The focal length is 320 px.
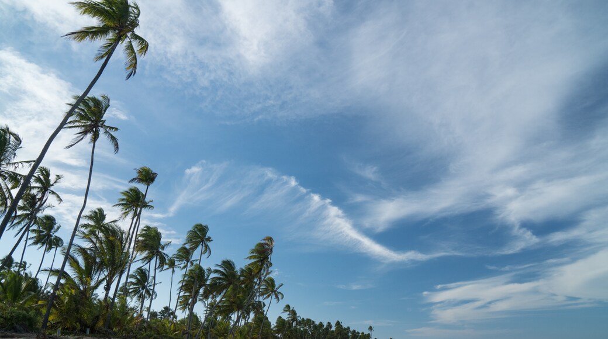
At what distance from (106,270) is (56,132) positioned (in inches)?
509

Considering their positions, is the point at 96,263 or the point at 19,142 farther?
the point at 96,263

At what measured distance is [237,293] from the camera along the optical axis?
139ft

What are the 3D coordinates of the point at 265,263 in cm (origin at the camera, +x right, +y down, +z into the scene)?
(-498, 1227, 4109)

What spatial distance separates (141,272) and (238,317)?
14.0m

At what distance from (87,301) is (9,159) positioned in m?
10.4

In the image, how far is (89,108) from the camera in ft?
66.6

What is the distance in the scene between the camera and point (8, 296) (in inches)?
897

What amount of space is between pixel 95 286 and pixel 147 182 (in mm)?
12967

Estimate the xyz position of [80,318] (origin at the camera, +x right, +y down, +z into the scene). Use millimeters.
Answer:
(-14866, 9917, 21078)

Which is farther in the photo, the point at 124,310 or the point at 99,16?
the point at 124,310

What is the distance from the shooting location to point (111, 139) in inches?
867

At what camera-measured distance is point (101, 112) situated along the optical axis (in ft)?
68.2

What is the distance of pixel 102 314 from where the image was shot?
74.3 ft

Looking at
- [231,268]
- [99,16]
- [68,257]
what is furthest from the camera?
[231,268]

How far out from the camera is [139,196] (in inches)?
1313

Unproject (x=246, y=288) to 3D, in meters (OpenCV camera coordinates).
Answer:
(-8.51, 17.59, 46.75)

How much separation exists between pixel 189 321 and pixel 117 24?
1221 inches

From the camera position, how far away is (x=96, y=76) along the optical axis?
17.9 m

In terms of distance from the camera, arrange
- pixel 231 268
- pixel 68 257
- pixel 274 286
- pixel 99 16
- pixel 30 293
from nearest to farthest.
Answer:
pixel 99 16 < pixel 68 257 < pixel 30 293 < pixel 231 268 < pixel 274 286

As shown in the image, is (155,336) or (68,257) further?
(155,336)

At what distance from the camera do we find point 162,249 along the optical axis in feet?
119

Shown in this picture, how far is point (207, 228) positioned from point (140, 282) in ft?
32.0
